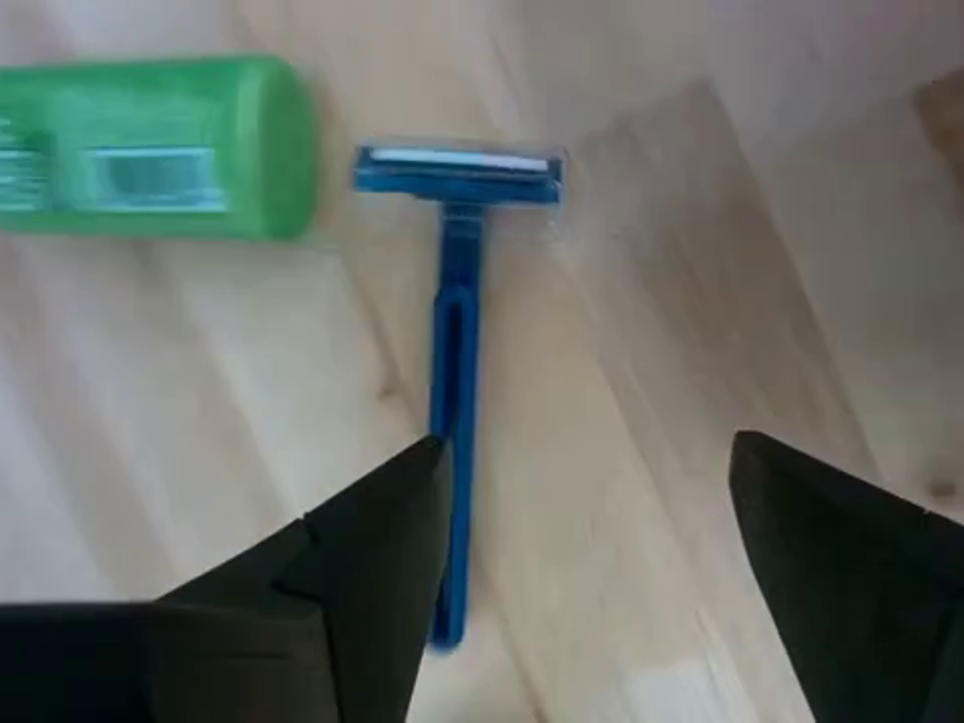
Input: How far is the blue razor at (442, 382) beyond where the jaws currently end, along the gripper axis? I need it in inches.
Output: 1.5
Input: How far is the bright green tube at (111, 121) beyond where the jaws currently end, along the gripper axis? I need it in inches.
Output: 1.9
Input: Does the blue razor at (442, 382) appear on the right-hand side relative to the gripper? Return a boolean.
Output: false
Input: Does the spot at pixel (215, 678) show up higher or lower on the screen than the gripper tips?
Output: lower
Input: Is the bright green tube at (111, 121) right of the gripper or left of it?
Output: left
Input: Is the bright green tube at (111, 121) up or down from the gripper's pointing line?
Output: up
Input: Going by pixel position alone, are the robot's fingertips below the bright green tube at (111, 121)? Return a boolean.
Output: true
